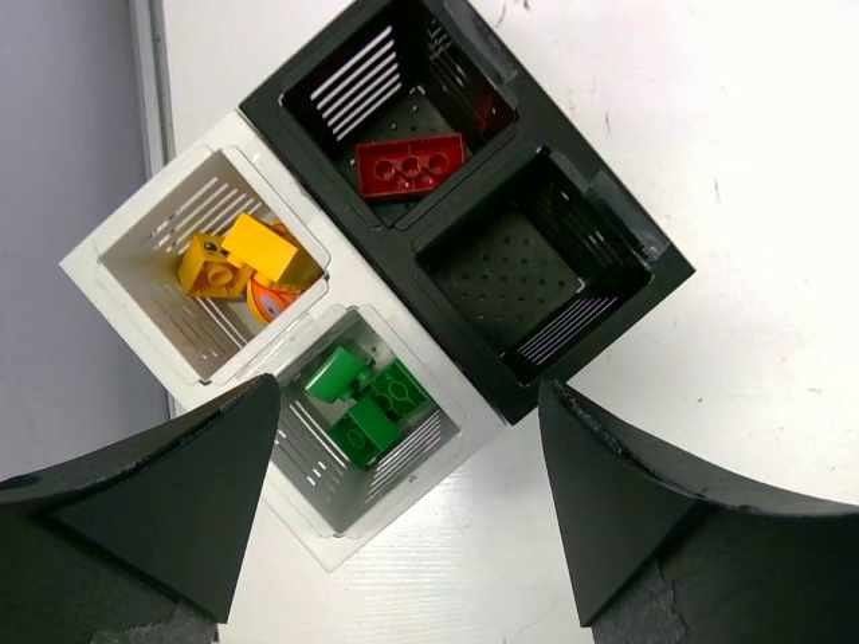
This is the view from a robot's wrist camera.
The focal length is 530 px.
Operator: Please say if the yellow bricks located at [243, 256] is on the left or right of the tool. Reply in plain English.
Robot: The yellow bricks located at [243, 256] lies to the gripper's left.
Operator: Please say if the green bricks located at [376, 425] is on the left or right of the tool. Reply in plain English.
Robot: The green bricks located at [376, 425] lies to the gripper's left.
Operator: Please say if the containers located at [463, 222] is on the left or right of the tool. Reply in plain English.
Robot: The containers located at [463, 222] lies to the gripper's right.
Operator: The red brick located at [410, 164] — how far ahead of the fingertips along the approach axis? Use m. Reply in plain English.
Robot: The forward distance from the fingertips along the tool axis to the red brick located at [410, 164] is 0.197 metres.
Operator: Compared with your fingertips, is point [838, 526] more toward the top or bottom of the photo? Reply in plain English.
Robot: Point [838, 526] is closer to the bottom edge than the fingertips.
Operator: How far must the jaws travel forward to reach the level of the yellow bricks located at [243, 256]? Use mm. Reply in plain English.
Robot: Ignoring sideways offset, the yellow bricks located at [243, 256] is ahead of the fingertips along the approach axis by 96 millimetres.
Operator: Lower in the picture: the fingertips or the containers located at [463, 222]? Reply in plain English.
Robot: The fingertips are lower in the picture.
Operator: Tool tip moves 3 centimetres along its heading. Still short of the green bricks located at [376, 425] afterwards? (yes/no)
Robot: yes
